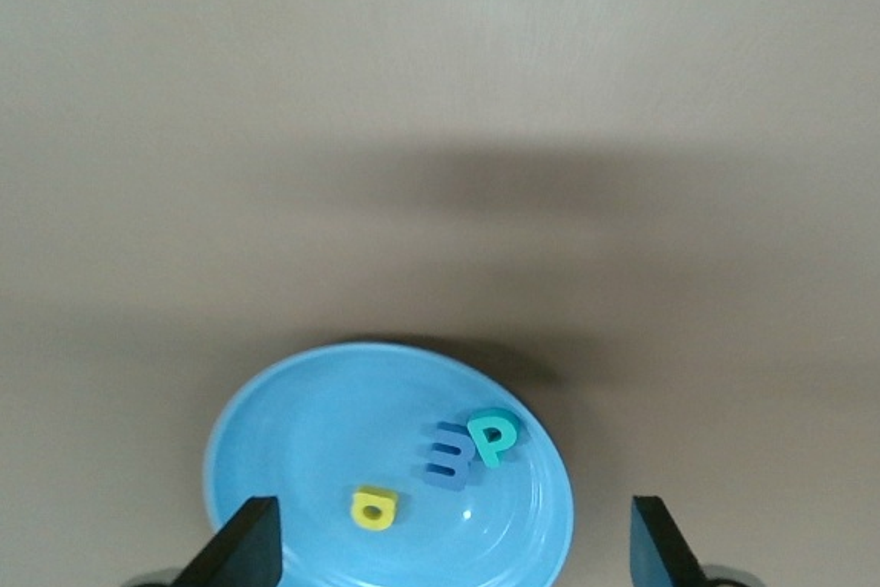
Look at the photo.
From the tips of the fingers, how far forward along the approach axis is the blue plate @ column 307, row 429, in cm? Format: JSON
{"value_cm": 15.8}
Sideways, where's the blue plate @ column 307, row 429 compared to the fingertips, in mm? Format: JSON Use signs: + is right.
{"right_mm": -93}
